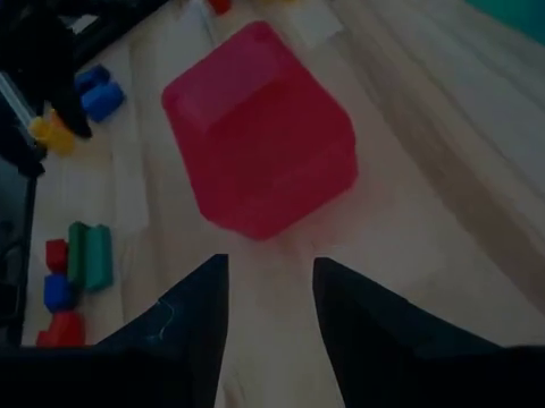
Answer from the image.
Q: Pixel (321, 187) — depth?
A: 287 millimeters
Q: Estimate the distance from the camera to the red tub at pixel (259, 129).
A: 380 millimeters
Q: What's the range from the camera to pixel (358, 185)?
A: 309 millimeters
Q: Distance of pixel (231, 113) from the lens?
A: 410 millimeters
